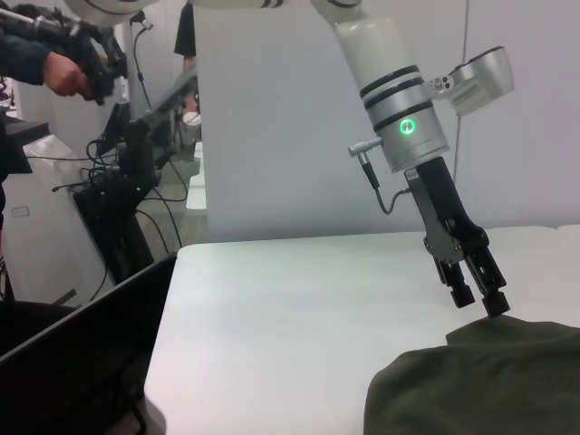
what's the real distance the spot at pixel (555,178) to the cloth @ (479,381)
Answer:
~545 millimeters
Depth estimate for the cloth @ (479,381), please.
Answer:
~465 millimeters
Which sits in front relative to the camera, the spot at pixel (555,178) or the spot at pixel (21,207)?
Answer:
the spot at pixel (555,178)
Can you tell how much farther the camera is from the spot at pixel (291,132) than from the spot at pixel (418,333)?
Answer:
~270 millimeters
